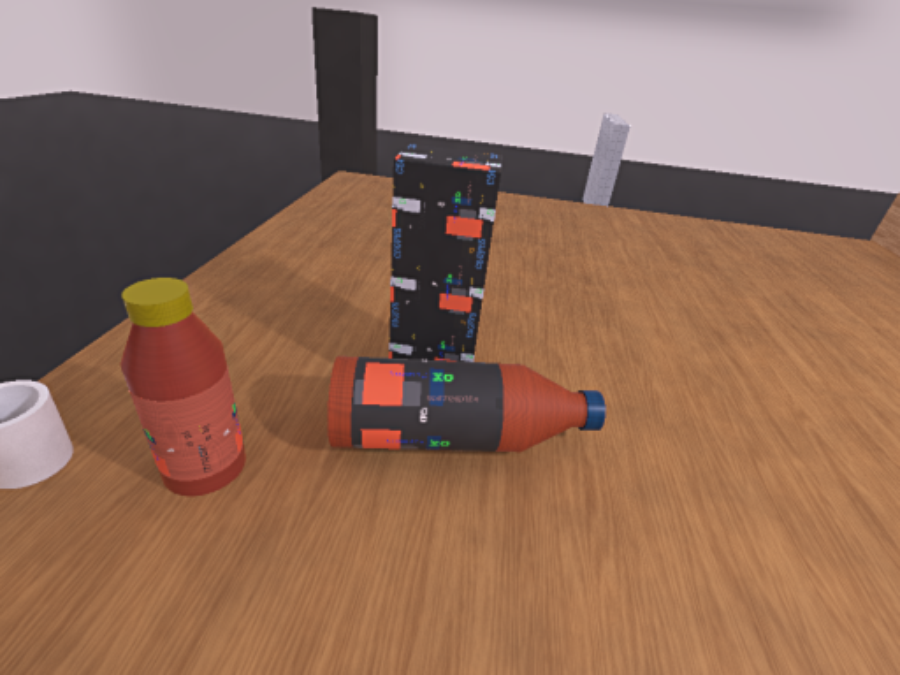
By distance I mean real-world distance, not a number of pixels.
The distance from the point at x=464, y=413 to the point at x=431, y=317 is 8.0 cm.
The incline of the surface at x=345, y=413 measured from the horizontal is 64°.
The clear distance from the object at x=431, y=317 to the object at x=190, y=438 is 11.7 cm.
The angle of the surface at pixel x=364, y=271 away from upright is 90°.
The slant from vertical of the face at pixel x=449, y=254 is 0°.
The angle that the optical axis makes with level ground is 33°.
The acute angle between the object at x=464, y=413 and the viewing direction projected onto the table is 84°.
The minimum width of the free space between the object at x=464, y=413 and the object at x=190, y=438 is 5.8 cm.
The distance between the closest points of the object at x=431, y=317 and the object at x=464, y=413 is 0.4 cm.
